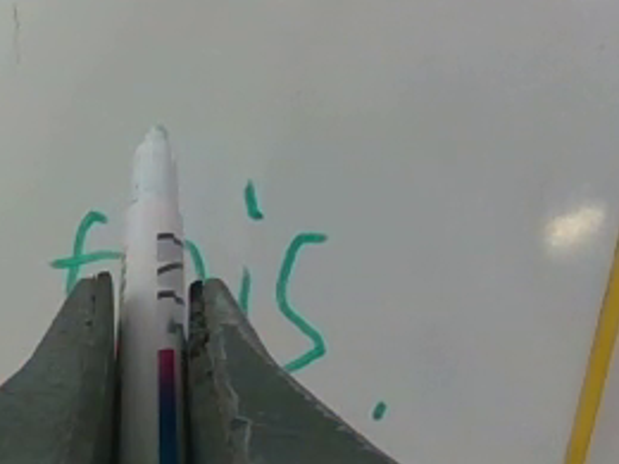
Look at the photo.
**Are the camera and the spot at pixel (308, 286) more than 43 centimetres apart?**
No

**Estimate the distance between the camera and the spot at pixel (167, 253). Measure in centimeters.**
Approx. 15.8 centimetres

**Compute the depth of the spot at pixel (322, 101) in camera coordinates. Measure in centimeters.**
Approx. 30.5 centimetres

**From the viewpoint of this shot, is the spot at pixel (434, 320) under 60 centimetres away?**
Yes

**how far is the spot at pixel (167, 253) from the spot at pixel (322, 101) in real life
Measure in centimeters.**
Approx. 15.6 centimetres

